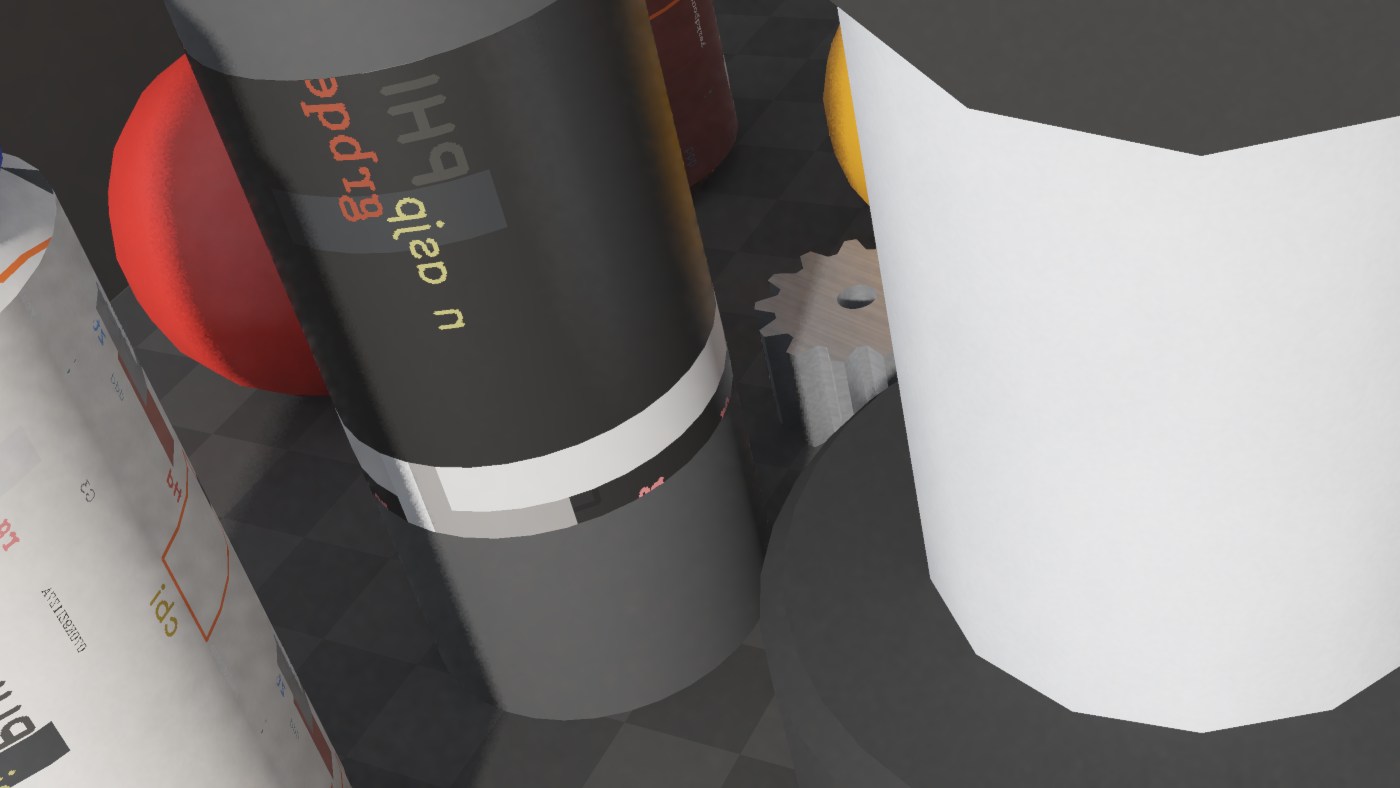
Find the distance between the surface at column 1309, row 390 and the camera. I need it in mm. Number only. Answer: 171
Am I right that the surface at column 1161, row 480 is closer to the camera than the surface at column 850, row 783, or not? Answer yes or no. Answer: Yes.
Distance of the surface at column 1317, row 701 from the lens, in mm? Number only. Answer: 200
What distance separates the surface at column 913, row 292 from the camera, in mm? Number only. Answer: 188
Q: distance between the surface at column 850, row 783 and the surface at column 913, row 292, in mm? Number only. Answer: 63
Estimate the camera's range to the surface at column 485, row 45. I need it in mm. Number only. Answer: 202
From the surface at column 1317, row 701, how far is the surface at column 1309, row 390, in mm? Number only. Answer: 47
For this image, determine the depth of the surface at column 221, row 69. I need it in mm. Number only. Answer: 208
